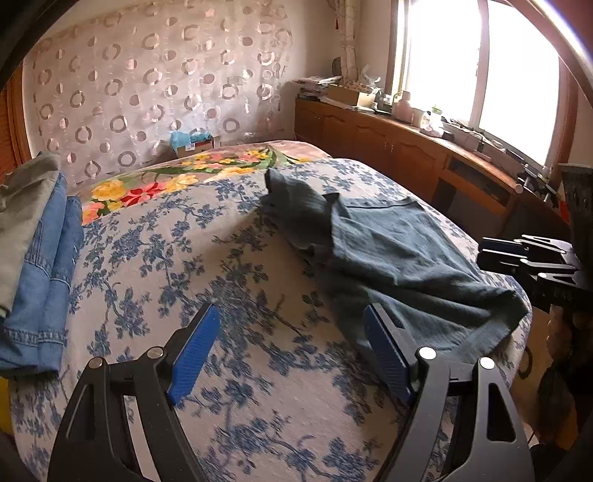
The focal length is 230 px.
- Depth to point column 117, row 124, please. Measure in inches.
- Close to 46.2 in.
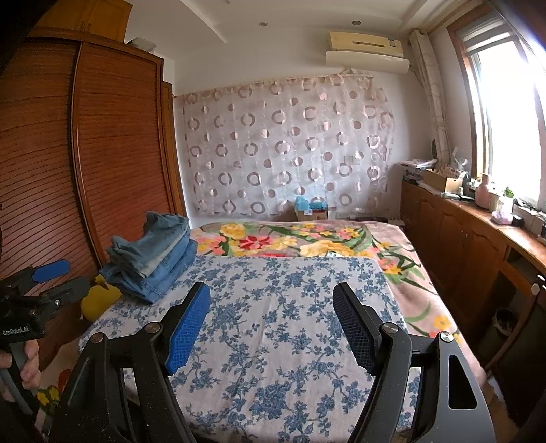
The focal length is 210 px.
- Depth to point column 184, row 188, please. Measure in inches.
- Close to 97.2 in.
